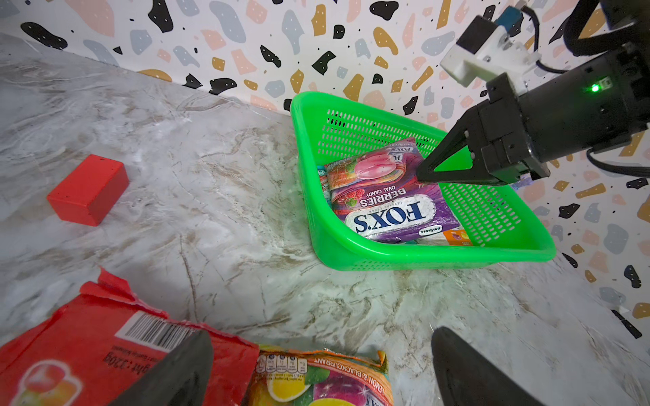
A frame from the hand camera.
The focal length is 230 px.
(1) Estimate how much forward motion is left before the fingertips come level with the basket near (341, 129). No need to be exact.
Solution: ~32cm.
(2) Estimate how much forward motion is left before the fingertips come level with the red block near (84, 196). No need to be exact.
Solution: ~12cm.
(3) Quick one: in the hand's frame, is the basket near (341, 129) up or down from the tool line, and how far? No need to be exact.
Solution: 3cm up.
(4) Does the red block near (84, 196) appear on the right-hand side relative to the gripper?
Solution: No.
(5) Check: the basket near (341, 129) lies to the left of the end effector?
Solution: No.
